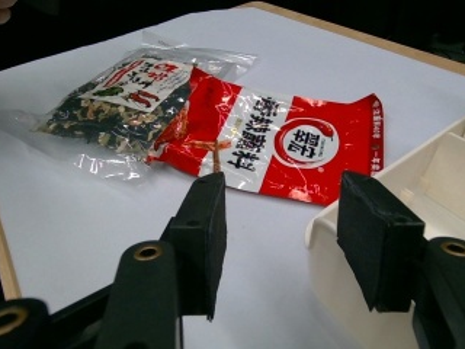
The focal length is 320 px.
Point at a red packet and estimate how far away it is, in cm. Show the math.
Position in the image: (281, 141)
Edges: (170, 123), (382, 155)
Span in the image = sqrt((382 - 170)^2 + (155 - 123)^2) = 214 px
True span ≈ 20.1 cm
Distance from the camera = focal length * true span / span in the image = 320 * 20.1 / 214 = 30.1 cm
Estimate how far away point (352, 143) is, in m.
0.31
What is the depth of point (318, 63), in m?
0.44
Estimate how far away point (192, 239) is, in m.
0.07
